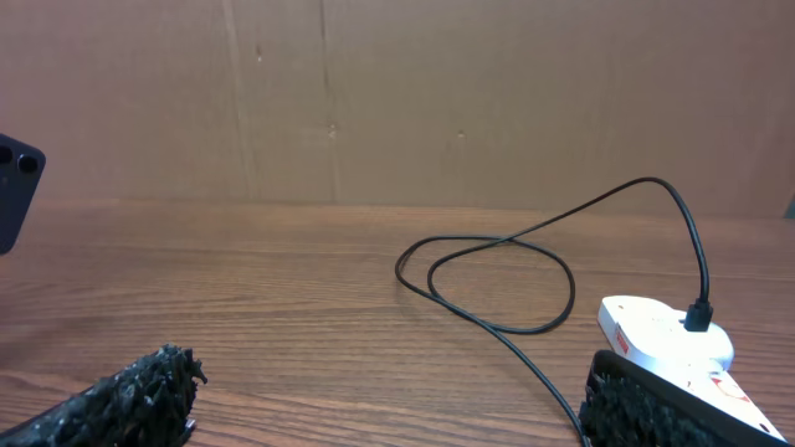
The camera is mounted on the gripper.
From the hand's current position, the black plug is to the right.
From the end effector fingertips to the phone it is 305 millimetres.
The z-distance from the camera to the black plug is 278 millimetres.
